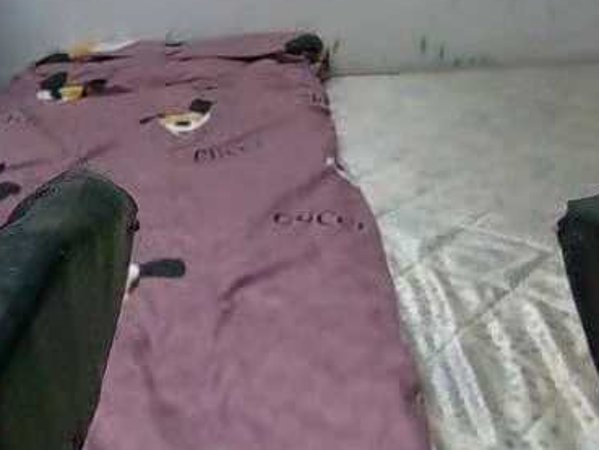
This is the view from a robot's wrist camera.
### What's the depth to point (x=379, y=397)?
45.2 cm

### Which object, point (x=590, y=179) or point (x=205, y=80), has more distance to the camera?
point (x=205, y=80)

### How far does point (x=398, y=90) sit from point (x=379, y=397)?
90.0 cm

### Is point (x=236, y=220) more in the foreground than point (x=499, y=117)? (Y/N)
Y

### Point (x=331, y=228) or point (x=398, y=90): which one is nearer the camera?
point (x=331, y=228)

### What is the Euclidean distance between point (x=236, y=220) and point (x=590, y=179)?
45.4 cm

